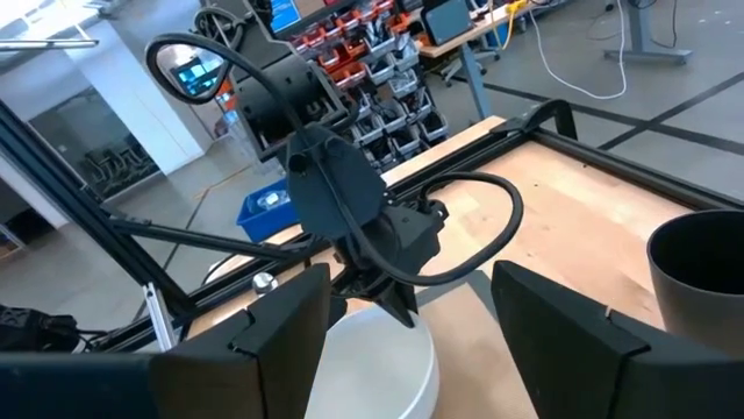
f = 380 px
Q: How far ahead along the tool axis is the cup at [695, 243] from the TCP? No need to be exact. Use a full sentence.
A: The remaining forward travel before the fingers are even with the cup at [695, 243] is 141mm.
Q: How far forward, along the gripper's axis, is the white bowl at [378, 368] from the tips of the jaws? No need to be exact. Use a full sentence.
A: Projected onto the approach axis, the distance from the fingertips to the white bowl comes to 227mm.
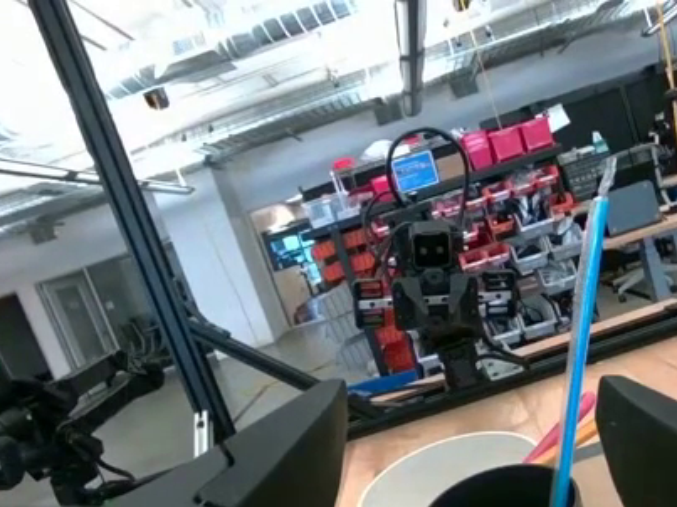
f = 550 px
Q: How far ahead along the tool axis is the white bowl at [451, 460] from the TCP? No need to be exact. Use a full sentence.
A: The remaining forward travel before the fingers are even with the white bowl is 304mm.
